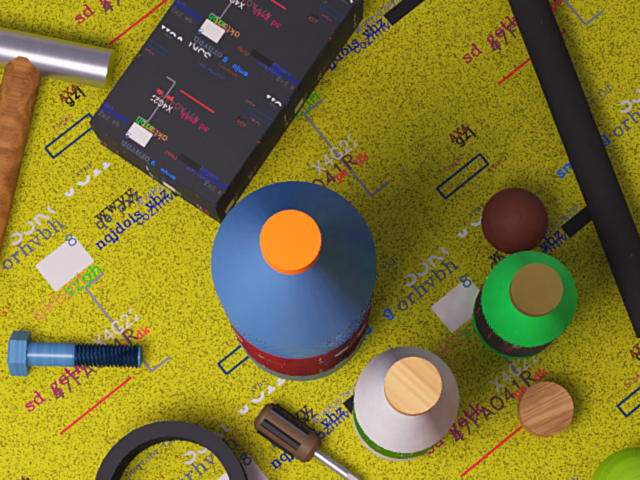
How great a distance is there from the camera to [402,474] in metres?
1.290

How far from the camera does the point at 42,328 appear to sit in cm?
130.6

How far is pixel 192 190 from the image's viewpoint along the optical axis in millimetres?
1247

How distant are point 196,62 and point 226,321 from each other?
17.0cm

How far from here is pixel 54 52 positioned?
1.306m

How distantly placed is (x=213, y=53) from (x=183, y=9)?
3.4cm

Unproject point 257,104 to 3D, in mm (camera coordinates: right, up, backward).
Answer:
(-39, 84, -1255)

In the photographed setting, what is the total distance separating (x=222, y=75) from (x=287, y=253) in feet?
0.938

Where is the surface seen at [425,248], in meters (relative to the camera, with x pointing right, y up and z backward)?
(0.068, -0.005, -1.312)

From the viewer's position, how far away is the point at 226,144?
4.106 feet

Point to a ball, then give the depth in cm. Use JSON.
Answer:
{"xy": [514, 220], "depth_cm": 127.1}

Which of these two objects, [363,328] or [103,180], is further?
[103,180]

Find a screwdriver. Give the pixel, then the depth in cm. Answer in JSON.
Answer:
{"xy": [295, 438], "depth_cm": 127.3}

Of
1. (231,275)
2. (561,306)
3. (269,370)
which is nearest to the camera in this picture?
(231,275)

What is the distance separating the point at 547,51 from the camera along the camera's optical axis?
4.280 ft

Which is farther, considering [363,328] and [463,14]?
[463,14]

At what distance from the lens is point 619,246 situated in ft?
4.218

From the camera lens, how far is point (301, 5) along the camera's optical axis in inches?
49.78

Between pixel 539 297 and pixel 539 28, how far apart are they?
217 millimetres
